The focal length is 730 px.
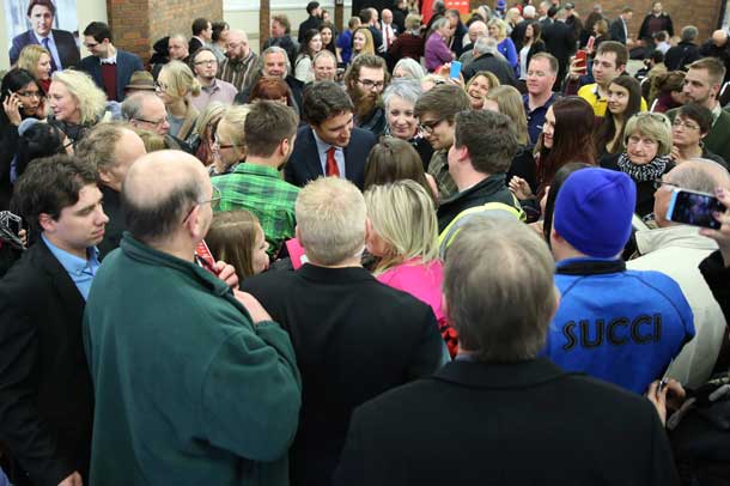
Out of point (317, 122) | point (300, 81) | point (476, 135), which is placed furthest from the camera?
point (300, 81)

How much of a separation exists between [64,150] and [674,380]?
3362 mm

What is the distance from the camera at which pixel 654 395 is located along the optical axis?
2.21 m

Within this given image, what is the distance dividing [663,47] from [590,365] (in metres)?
14.1

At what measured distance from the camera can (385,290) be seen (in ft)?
6.97

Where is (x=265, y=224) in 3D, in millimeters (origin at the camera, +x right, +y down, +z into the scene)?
(-450, -83, 3307)

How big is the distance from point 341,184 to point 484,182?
1.23m

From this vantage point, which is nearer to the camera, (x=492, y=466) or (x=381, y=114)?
(x=492, y=466)

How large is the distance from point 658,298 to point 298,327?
1072 mm

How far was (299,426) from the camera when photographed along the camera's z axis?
7.21ft

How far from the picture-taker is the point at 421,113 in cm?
438

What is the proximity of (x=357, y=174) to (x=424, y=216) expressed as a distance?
1.93 metres

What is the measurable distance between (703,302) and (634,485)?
1.32m

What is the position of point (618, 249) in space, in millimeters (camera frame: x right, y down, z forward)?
(781, 20, 2266)

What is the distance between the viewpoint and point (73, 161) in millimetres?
2645

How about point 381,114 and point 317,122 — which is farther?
point 381,114

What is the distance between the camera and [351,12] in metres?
18.4

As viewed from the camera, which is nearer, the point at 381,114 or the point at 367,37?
the point at 381,114

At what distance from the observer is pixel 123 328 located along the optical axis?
190cm

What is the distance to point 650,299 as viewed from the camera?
7.15 ft

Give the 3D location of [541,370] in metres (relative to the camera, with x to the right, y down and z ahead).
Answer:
(0.36, 0.26, 1.51)

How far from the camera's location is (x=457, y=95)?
433cm

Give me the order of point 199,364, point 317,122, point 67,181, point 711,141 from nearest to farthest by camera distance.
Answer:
1. point 199,364
2. point 67,181
3. point 317,122
4. point 711,141
